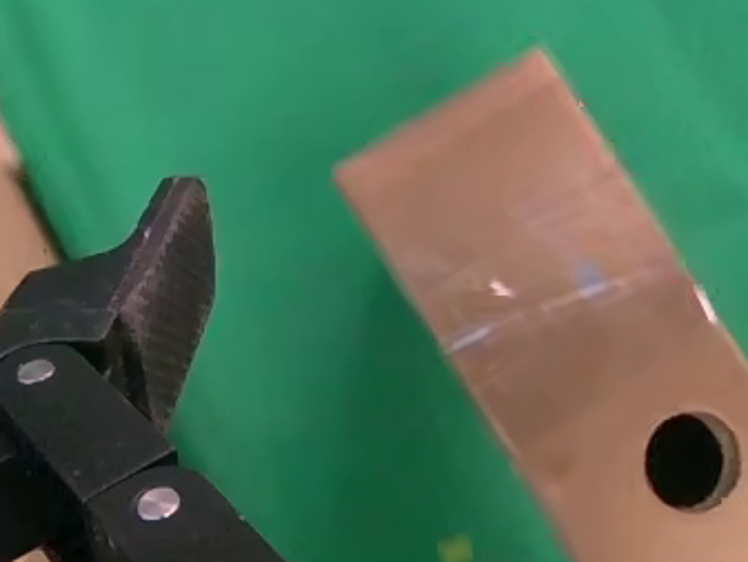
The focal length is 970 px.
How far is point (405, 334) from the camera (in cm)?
42.0
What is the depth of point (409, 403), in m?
0.42
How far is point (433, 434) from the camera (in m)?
0.42
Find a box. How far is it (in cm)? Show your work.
Position in the image: (647, 436)
Opposite edges: (499, 438), (709, 305)
Apparent size = √((709 − 499)² + (438 − 305)²) = 249 px
Actual size ≈ 5.0 cm
Distance from the camera = focal length × actual size / apparent size = 970 × 5.0 / 249 = 19.5 cm
